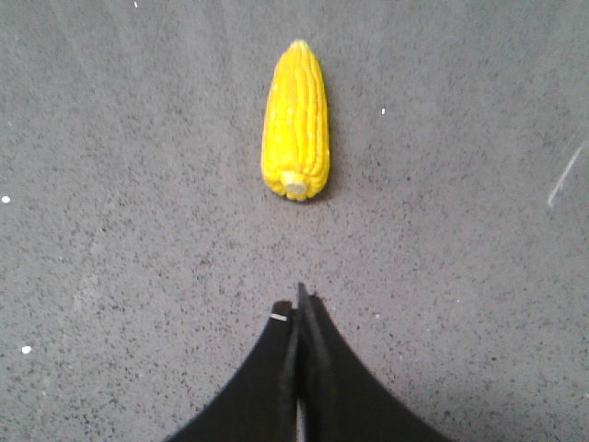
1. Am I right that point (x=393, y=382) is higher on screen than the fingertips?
no
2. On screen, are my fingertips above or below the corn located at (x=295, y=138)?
below
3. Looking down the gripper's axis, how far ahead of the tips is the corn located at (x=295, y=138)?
22.3 centimeters
